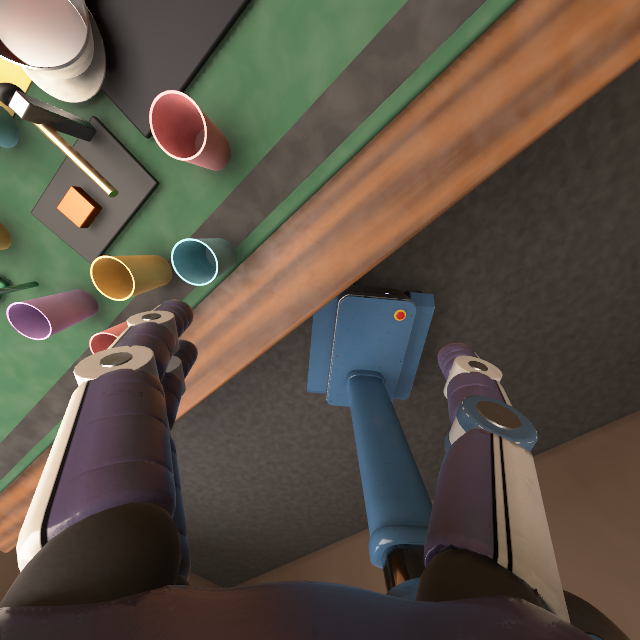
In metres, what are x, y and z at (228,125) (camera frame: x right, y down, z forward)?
(-0.121, -0.258, 0.309)

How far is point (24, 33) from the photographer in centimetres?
25.1

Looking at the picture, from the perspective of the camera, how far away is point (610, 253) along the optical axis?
1.098 metres

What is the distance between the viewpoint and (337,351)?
1.011 metres

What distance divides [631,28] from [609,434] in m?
2.163

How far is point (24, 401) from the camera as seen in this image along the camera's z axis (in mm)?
497

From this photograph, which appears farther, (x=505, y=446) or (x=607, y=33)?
(x=607, y=33)

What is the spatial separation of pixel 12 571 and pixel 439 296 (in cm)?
332.4

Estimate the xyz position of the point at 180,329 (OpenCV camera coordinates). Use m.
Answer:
(-0.064, 0.004, 0.106)

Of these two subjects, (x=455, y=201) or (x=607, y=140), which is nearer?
(x=455, y=201)

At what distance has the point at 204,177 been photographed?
332 millimetres

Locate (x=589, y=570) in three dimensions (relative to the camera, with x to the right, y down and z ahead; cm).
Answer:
(136.0, 126.5, 117.6)

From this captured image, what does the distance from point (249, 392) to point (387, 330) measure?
0.948 metres

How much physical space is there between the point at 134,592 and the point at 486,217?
4.479 ft

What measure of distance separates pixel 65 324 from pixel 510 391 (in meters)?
1.924

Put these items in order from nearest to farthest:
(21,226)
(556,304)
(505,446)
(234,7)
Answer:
1. (505,446)
2. (234,7)
3. (21,226)
4. (556,304)

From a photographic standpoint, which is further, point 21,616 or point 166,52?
point 166,52

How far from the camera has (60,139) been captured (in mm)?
260

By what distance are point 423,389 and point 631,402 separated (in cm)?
129.7

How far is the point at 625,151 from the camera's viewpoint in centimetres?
94.4

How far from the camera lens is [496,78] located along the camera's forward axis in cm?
29.9

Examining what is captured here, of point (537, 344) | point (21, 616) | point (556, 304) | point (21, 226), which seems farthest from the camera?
point (537, 344)

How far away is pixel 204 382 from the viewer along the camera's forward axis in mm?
491
